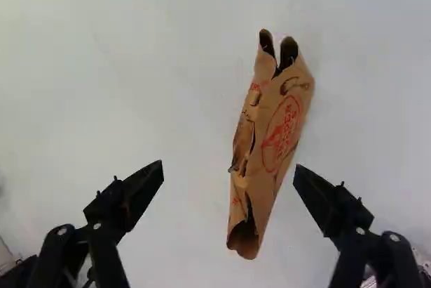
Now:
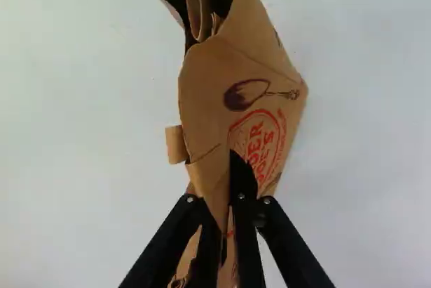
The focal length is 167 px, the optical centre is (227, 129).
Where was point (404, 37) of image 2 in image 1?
[399, 42]
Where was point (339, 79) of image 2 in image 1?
[347, 70]
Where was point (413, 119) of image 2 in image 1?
[397, 104]
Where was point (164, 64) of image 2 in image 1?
[212, 48]
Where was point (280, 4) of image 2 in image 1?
[310, 8]
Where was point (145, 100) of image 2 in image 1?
[193, 76]
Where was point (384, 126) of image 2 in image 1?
[376, 107]
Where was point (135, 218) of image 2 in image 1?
[176, 168]
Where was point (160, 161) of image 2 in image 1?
[202, 125]
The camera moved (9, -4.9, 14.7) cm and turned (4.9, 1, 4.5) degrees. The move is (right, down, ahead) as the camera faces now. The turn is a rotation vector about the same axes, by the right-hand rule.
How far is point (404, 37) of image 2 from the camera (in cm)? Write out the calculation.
Match in image 1: (399, 42)
Lens distortion: too large to triangulate
Depth ~ 33.1 cm
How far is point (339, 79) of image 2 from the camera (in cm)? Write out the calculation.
Match in image 1: (347, 70)
Lens distortion: small
With the camera's turn undone = (347, 70) rotated by (-4.9, -1, -4.5) degrees = (335, 78)
Disparity in x = 335 - 339 = -4 px, too small to triangulate
Depth ~ 36.6 cm
